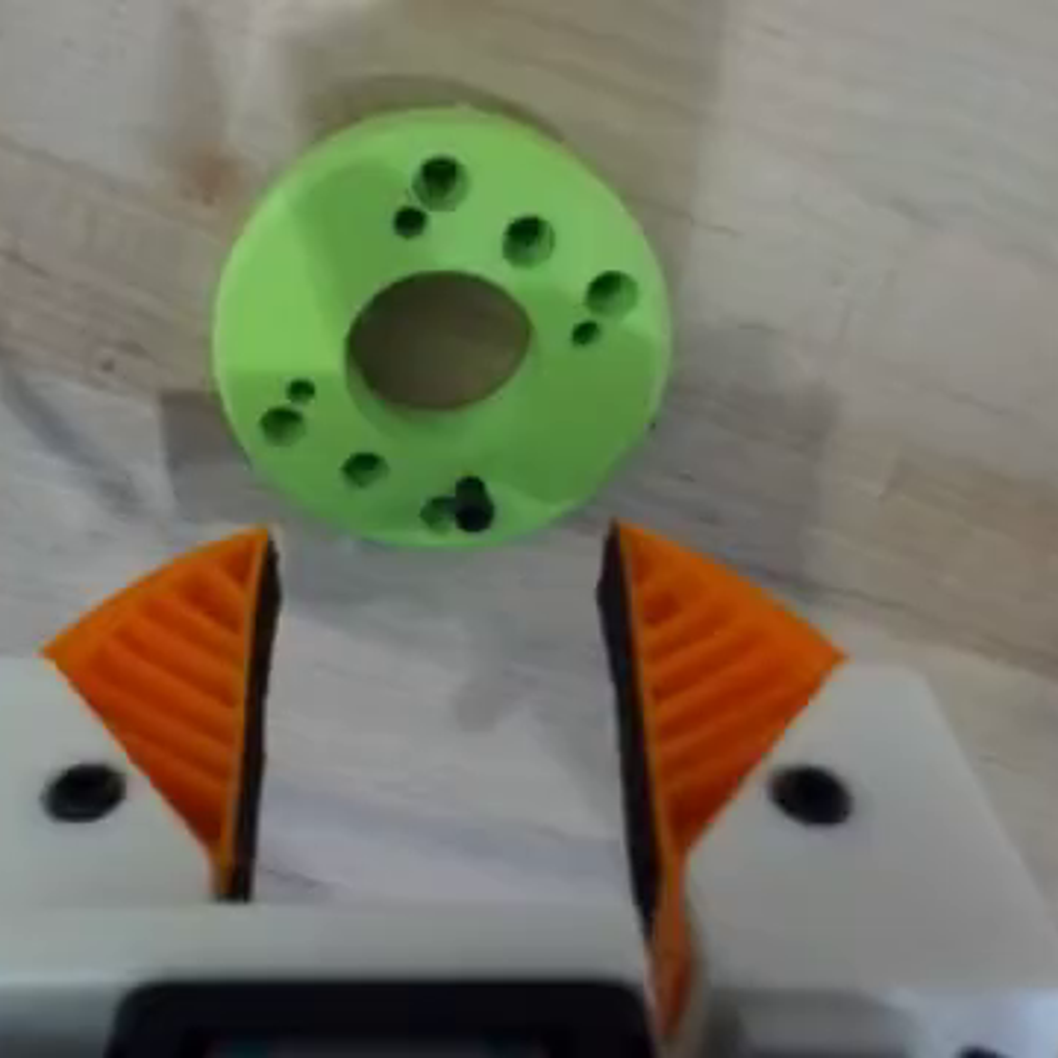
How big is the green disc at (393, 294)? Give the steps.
True size ≈ 8.5 cm
Edge pixels: (268, 192), (609, 472)
Size in the image = √((609 − 268)² + (472 − 192)²) = 441 px
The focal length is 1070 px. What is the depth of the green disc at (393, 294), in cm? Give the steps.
Distance = focal length × true size / size in the image = 1070 × 8.5 / 441 = 20.6 cm
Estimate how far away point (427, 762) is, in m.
0.287
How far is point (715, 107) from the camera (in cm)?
20.1
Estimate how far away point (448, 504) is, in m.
0.227
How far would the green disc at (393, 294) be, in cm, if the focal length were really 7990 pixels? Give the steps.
Distance = focal length × true size / size in the image = 7990 × 8.5 / 441 = 154.0 cm
